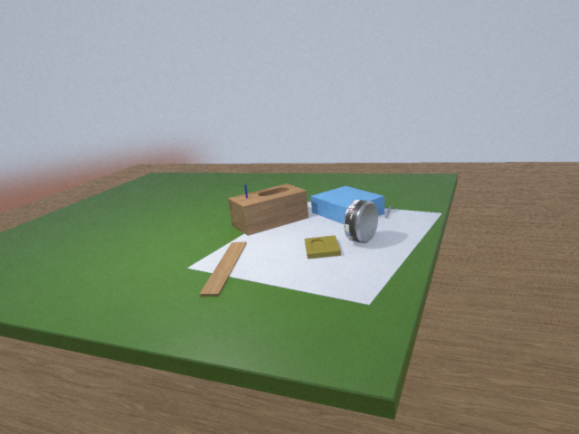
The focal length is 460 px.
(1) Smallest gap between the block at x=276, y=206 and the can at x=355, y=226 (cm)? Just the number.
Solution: 17.1
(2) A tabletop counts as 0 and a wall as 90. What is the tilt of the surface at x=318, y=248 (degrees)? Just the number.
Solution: 3
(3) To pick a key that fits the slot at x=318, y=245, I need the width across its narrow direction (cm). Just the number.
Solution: 2.6
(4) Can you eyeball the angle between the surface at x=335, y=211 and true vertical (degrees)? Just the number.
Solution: 0
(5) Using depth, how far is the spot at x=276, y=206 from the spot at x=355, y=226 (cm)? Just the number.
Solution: 23.2
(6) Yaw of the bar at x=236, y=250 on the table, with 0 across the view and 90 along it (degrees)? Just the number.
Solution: 83
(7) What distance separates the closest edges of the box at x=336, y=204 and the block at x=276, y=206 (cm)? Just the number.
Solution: 2.6
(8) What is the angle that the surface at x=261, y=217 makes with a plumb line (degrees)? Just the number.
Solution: 0
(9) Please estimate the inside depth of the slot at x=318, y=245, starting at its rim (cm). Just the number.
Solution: 0.3
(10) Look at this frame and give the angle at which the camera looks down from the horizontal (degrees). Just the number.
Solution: 19
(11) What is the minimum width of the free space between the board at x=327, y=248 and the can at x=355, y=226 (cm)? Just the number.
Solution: 2.1
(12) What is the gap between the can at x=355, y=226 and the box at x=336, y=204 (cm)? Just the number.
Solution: 5.6
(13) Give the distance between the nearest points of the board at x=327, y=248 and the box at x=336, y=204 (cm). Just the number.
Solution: 7.9
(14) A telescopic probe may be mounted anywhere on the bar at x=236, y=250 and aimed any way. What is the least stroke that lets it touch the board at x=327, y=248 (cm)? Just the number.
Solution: 12.6
